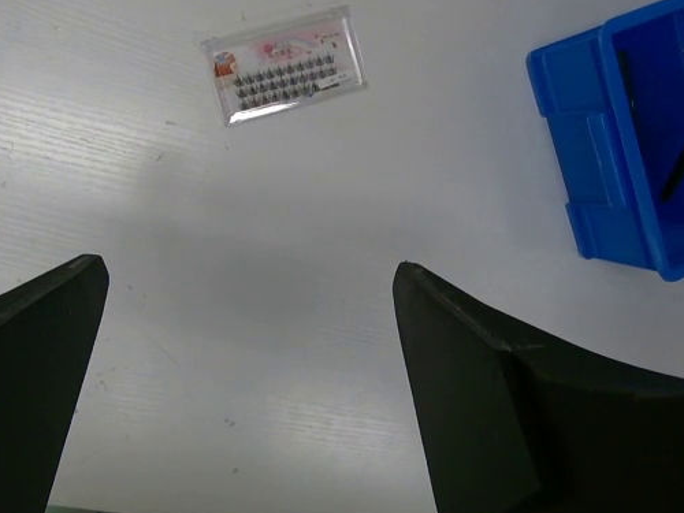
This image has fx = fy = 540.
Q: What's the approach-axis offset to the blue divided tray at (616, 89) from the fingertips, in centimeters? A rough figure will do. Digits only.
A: 22
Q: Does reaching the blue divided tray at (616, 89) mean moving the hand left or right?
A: right
